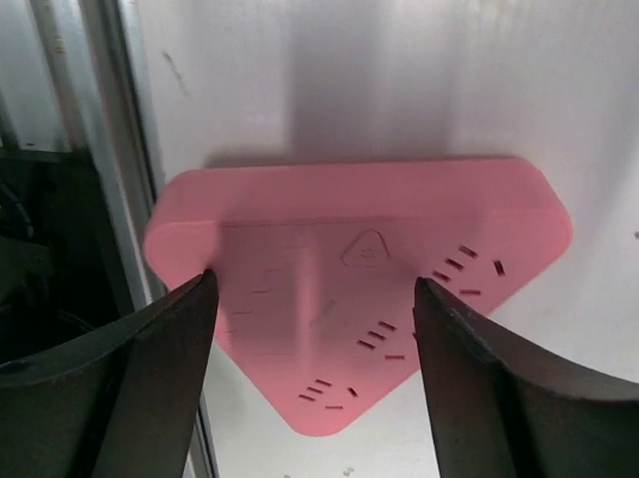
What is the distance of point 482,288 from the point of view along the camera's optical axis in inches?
6.09

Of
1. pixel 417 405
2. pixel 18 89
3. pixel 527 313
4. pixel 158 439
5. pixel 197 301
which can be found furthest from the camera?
pixel 417 405

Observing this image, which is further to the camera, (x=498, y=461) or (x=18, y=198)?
(x=18, y=198)

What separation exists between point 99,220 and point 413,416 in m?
0.18

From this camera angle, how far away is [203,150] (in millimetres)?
177

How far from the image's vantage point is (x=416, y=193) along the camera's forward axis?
0.14 m

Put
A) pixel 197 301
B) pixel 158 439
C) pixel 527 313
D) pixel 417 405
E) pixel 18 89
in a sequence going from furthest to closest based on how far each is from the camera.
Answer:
pixel 417 405 → pixel 527 313 → pixel 18 89 → pixel 197 301 → pixel 158 439

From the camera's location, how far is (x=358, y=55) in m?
0.15

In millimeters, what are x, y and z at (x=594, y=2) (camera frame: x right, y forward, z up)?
(81, 132, 70)

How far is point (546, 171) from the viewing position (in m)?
0.16

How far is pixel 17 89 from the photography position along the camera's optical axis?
17.3cm

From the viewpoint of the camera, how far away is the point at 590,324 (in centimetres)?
19.7

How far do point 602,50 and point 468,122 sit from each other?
4.5 cm

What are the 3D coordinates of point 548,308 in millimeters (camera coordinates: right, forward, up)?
(98, 196, -30)

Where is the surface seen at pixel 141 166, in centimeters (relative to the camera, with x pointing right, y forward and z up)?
(-7.1, 18.6, 2.9)

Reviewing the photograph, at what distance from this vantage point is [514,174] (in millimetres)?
148

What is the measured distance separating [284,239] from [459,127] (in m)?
0.07

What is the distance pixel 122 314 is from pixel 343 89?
0.15 metres

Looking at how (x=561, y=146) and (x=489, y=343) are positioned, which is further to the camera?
(x=561, y=146)

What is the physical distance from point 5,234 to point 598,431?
0.736 ft

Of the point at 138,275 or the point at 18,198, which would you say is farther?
the point at 138,275

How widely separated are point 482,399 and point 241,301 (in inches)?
3.81

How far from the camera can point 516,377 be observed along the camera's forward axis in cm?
7.1
